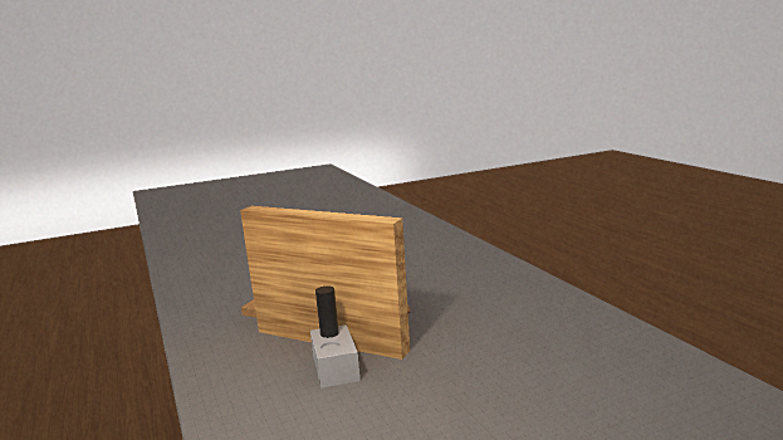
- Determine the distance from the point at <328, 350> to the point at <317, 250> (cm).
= 11.5
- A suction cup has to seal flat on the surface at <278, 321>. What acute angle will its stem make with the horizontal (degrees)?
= 0
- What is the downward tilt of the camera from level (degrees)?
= 16
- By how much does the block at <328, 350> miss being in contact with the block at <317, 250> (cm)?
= 0.5
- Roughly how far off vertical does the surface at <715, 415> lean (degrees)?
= 90
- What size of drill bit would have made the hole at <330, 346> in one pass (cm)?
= 2.1
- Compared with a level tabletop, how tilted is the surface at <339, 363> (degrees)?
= 90
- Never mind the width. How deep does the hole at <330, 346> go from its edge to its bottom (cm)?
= 0.3
